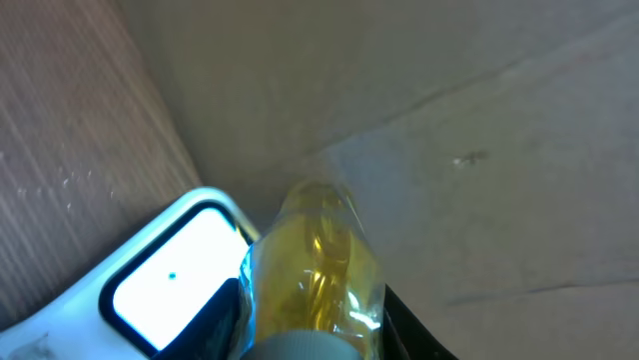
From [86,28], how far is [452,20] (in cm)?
28.7

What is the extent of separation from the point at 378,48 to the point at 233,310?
195 millimetres

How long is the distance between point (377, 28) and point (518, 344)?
0.775ft

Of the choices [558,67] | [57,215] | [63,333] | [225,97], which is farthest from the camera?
[225,97]

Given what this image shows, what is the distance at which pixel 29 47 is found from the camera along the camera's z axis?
9.03 inches

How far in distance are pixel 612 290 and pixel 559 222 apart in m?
0.049

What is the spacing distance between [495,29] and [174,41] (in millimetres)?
266

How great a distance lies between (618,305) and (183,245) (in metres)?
0.257

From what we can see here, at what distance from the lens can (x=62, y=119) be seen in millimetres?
230

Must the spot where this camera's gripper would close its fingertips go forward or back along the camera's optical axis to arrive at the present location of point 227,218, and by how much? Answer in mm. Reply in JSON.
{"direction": "forward", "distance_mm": 108}

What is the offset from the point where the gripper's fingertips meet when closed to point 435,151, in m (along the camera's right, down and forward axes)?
(0.080, -0.053, 0.122)

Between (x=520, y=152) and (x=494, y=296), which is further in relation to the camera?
(x=494, y=296)

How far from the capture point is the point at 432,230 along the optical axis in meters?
0.230

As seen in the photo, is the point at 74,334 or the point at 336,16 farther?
the point at 336,16

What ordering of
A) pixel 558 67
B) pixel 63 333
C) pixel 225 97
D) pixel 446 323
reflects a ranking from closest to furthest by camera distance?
1. pixel 63 333
2. pixel 558 67
3. pixel 446 323
4. pixel 225 97

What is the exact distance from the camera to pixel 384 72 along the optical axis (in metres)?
0.220

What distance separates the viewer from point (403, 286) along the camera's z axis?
251 mm

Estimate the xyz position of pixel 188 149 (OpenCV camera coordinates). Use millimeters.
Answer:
(-124, -28, 311)

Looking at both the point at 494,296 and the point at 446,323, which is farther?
the point at 446,323

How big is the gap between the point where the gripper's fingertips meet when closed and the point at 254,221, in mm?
218

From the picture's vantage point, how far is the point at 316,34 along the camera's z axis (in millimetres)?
236

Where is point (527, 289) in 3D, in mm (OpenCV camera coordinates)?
(138, 73, 211)

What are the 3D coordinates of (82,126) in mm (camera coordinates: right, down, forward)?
(-174, -39, 239)

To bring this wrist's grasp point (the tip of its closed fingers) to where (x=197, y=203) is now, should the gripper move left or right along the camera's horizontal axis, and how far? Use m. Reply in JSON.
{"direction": "left", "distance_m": 0.071}

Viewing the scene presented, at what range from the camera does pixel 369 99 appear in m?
0.229

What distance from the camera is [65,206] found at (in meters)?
0.213

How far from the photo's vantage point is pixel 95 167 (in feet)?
0.776
